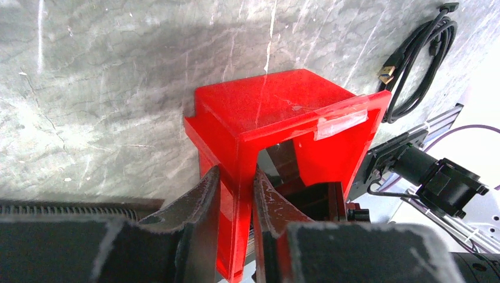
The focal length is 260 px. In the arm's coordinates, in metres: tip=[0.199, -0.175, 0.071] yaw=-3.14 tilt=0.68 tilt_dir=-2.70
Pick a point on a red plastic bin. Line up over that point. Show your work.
Red plastic bin: pixel (259, 111)
Where the gripper would land: (238, 172)
Error right in the picture ~ 0.024 m
Error up in the picture ~ 0.027 m
Picture right, in the arm's axes = (cos(yaw), sin(yaw)) = (cos(-3.14), sin(-3.14)) = (-1.000, -0.002)
Picture up, in the arm's axes = (-sin(yaw), cos(yaw)) = (0.002, -1.000)
Move = error right * picture right + error up * picture up = 0.024 * (-1.000, -0.002) + 0.027 * (0.002, -1.000) = (-0.024, -0.027) m
New position = tip + move = (0.199, -0.175) + (-0.024, -0.027) = (0.175, -0.202) m
Length of the move = sqrt((-0.024)**2 + (-0.027)**2) = 0.036 m
Lined up before the move (within 0.02 m)? 0.036 >= 0.02, so no
